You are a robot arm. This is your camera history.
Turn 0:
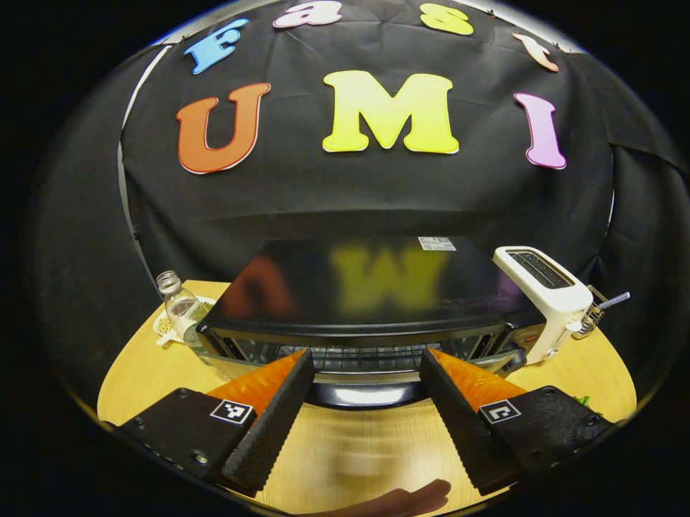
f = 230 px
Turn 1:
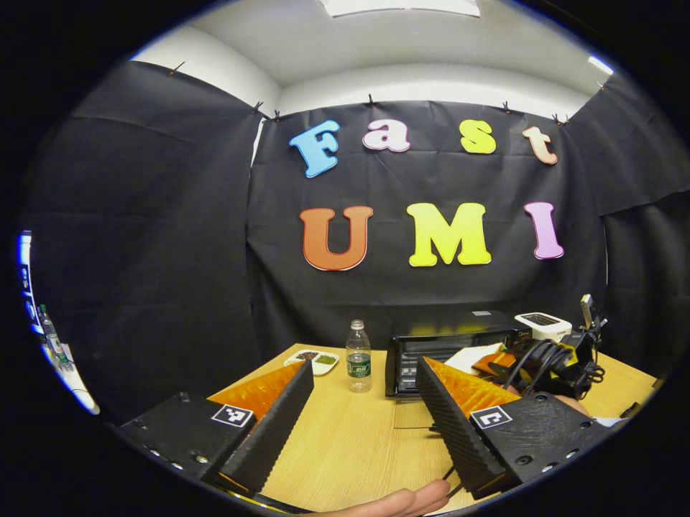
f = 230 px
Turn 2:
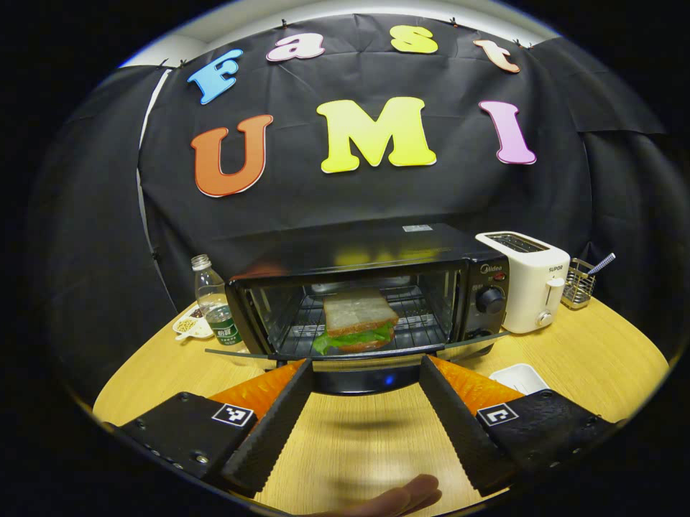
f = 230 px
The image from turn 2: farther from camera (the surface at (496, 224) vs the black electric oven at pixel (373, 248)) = The surface at (496, 224)
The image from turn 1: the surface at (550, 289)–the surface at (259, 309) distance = 125.9 centimetres
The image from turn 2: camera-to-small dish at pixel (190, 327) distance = 42.7 centimetres
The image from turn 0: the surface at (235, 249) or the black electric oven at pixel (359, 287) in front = The black electric oven at pixel (359, 287)
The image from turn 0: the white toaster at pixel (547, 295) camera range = 19.8 centimetres
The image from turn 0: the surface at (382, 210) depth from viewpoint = 54.6 centimetres
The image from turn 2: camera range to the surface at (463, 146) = 54.9 centimetres
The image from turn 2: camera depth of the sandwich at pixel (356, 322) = 26.6 centimetres
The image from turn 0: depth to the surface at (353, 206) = 54.6 centimetres
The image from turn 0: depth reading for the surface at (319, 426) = 22.1 centimetres
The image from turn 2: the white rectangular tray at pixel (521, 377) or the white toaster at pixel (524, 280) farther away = The white toaster
